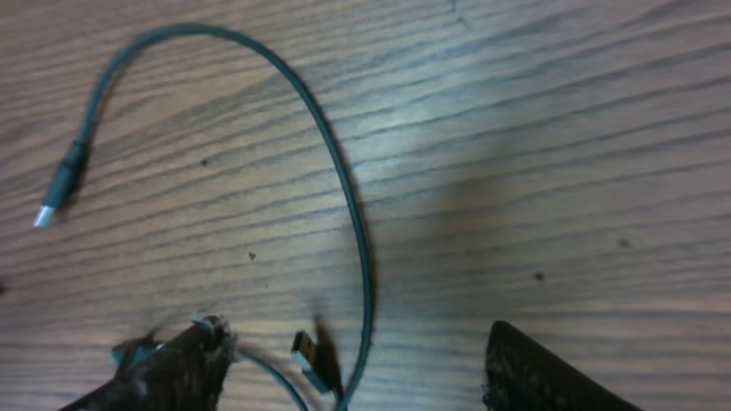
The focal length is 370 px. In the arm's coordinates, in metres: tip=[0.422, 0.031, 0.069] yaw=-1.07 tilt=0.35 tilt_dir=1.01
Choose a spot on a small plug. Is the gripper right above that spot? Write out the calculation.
Small plug: pixel (64, 182)
Where the gripper would land: (392, 259)
Error right in the image ≈ -0.173 m
Error up in the image ≈ 0.032 m
Image right, in the arm's axes = (cos(yaw), sin(yaw)) = (cos(-1.07), sin(-1.07)) = (0.480, -0.877)
Image up, in the arm's axes = (-sin(yaw), cos(yaw)) = (0.877, 0.480)
Move = error right × image right + error up × image up = -0.173 × (0.480, -0.877) + 0.032 × (0.877, 0.480) = (-0.055, 0.167) m
Target = tip + move = (0.422, 0.031) + (-0.055, 0.167) = (0.367, 0.198) m
Distance to move = √((-0.055)² + 0.167²) = 0.176 m
Lined up (within 0.02 m)? 0.176 ≥ 0.02, so no
